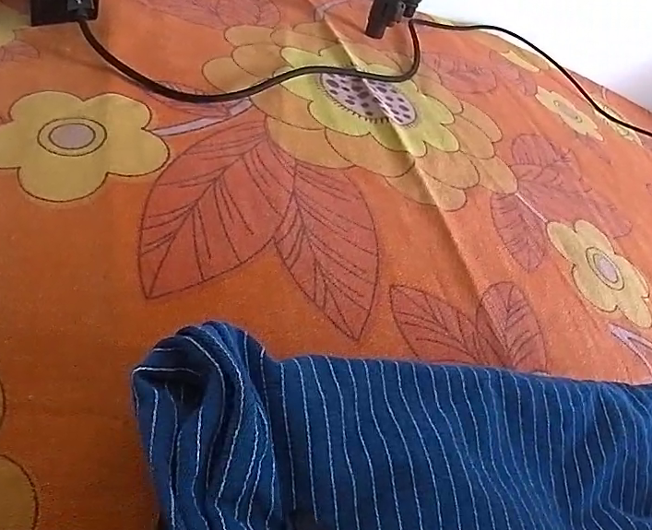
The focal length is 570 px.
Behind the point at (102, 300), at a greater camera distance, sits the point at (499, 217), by 10.4 centimeters.
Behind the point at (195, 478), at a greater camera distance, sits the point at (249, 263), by 8.2 centimeters.
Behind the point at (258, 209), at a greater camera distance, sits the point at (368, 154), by 5.1 centimeters.
